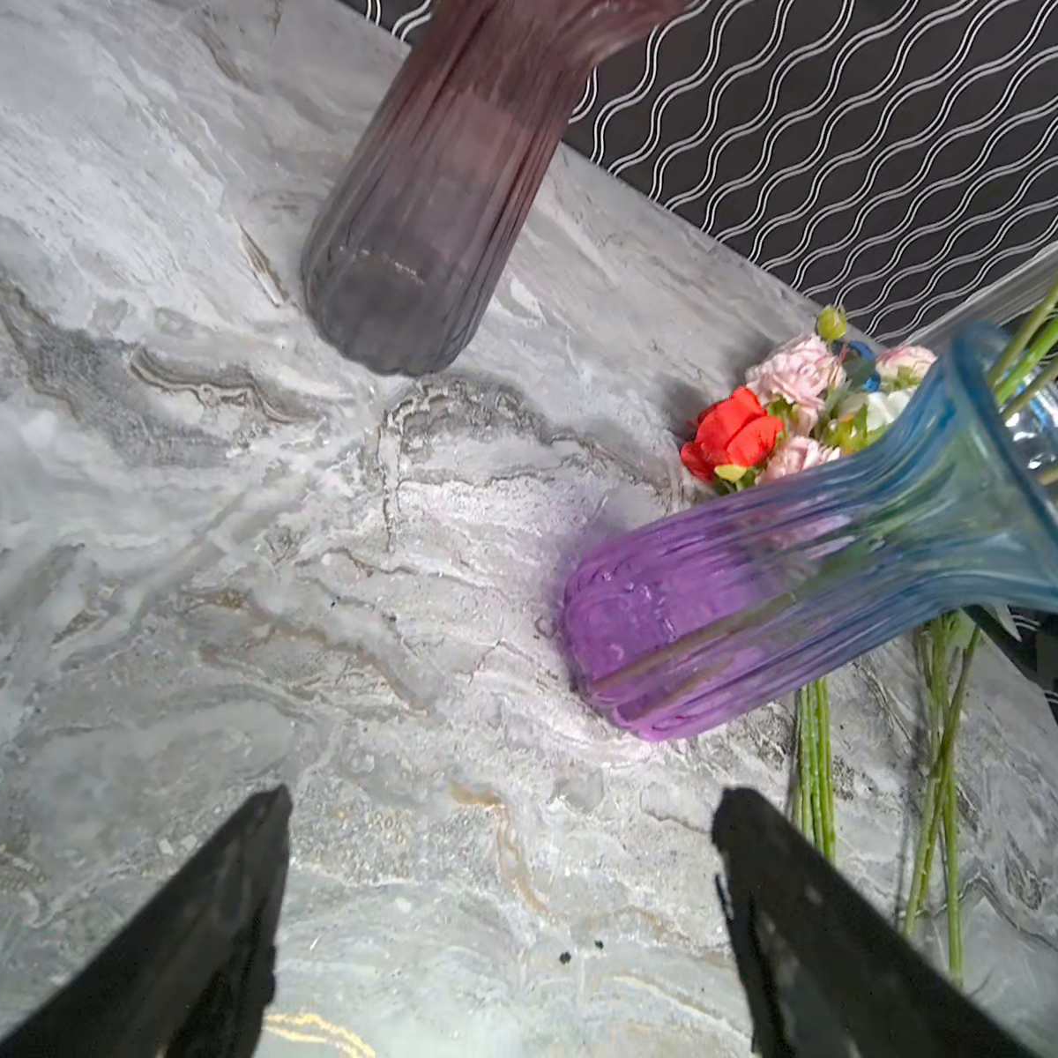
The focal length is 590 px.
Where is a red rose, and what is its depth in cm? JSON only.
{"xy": [736, 428], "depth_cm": 44.0}
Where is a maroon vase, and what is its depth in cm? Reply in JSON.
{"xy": [413, 236], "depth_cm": 27.6}
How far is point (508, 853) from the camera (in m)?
0.265
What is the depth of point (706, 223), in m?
0.679
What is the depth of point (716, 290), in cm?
62.1
